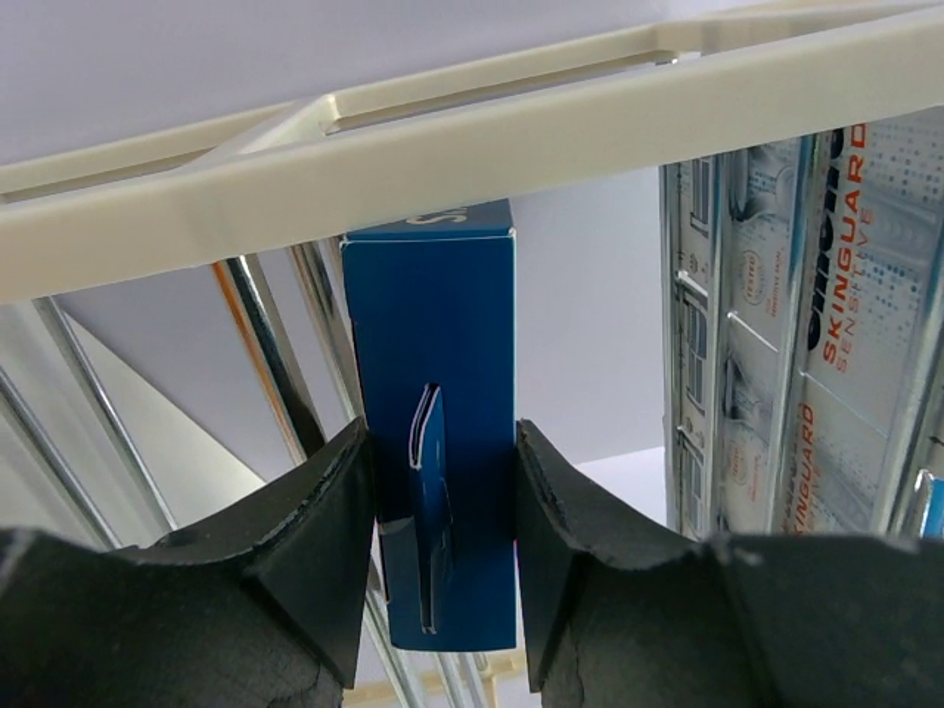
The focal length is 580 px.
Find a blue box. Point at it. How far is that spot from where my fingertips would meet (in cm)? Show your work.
Where the fingertips would meet: at (449, 427), depth ≈ 14.9 cm
Blue box: at (428, 279), depth ≈ 11.2 cm
Ahead = object depth - fingertip depth = 11.2 - 14.9 = -3.7 cm
Right of the fingertips ≈ -0.3 cm
Down from the fingertips ≈ -3.3 cm
Distance = √(ahead² + right² + down²) = √((-3.7)² + (-0.3)² + (-3.3)²) = 5.0 cm
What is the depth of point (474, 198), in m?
0.109
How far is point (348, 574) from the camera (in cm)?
10.7
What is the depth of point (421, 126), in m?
0.104
